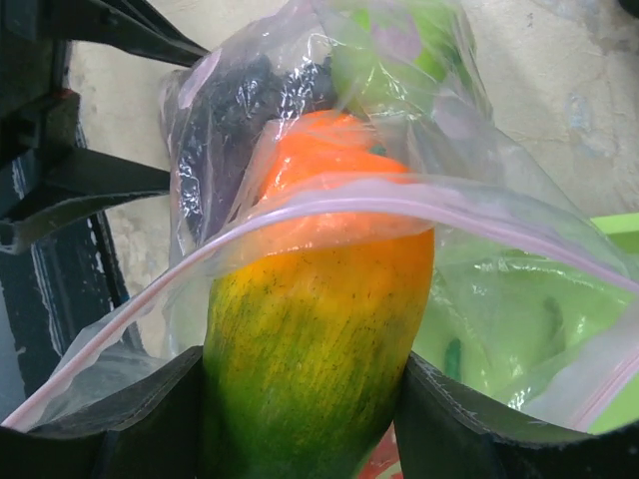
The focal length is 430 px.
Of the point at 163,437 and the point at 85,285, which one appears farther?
the point at 85,285

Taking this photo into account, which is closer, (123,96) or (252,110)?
(252,110)

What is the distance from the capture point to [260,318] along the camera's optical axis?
0.10 meters

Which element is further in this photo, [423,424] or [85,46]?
[85,46]

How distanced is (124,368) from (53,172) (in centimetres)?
17.1

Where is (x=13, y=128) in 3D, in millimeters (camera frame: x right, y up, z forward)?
(-162, 59, 223)

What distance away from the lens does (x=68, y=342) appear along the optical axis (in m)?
0.37

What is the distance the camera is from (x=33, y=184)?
0.812 feet

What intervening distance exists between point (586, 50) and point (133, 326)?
1.261ft

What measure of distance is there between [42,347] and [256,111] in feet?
1.13

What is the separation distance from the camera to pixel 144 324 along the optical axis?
1.157 ft

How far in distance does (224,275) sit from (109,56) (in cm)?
36.6

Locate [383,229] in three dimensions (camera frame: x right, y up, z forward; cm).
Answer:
(1.6, 0.3, 10.6)

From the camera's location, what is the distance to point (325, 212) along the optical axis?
10.6 centimetres

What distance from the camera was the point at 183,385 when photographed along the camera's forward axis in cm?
10.1

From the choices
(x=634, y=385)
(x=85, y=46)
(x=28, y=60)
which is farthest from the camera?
(x=85, y=46)

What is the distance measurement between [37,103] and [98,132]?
0.16 m

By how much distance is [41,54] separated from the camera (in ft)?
0.67

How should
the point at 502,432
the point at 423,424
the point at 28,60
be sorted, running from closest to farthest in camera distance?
1. the point at 502,432
2. the point at 423,424
3. the point at 28,60

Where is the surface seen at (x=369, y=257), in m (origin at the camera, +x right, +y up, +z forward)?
(0.012, -0.004, 0.101)

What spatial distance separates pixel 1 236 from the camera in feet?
0.70

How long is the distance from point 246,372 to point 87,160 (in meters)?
0.24

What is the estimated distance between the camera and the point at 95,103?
1.265ft
